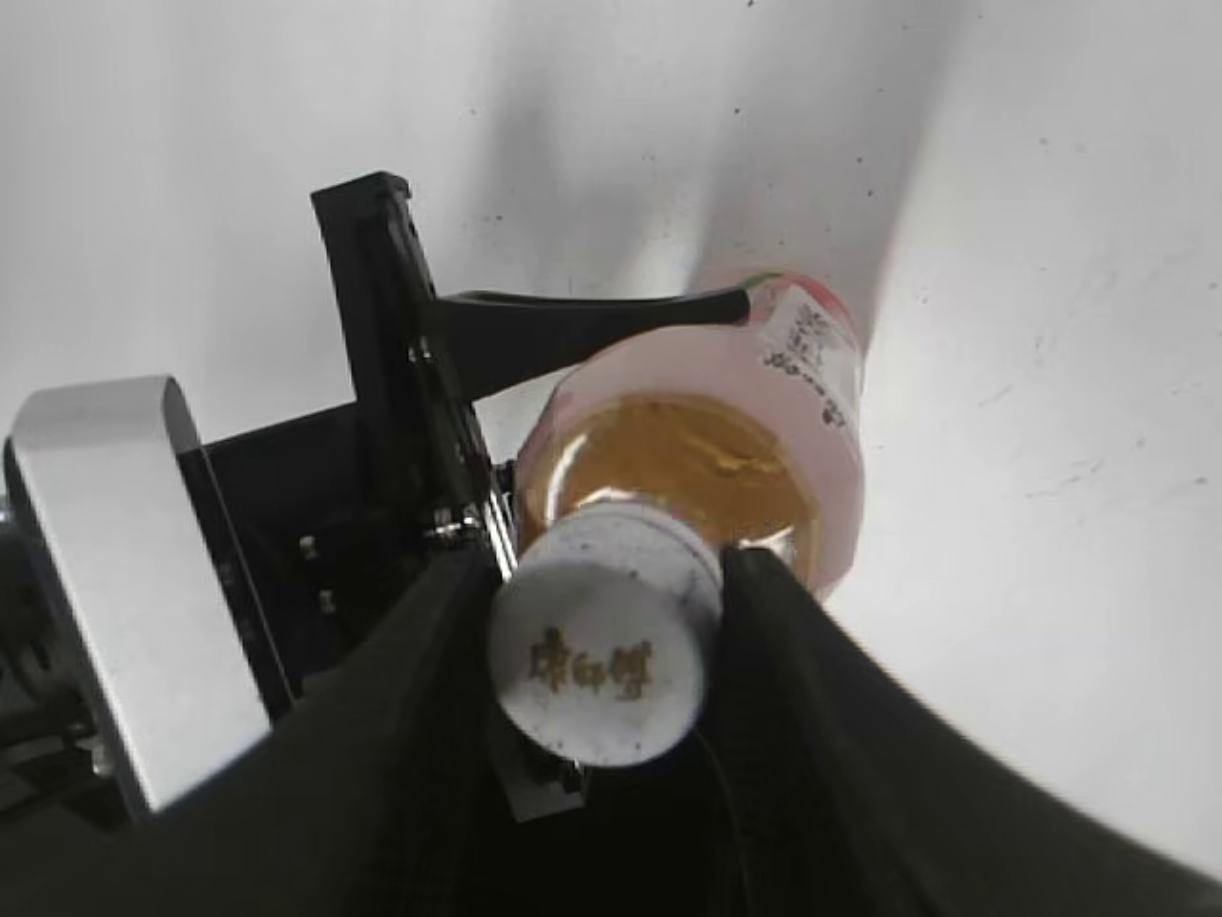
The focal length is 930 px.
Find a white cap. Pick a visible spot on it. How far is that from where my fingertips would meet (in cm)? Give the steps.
Where the fingertips would meet: pixel (606, 620), depth: about 12.1 cm
White cap: pixel (602, 660), depth: about 10.7 cm
Ahead = object depth - fingertip depth = 10.7 - 12.1 = -1.4 cm
Right of the fingertips: about 0.0 cm
Down from the fingertips: about 0.1 cm
Distance = sqrt(ahead^2 + right^2 + down^2) = sqrt((-1.4)^2 + 0.0^2 + 0.1^2) = 1.4 cm
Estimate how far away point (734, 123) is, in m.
0.300
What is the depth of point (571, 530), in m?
0.111
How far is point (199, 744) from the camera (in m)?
0.145
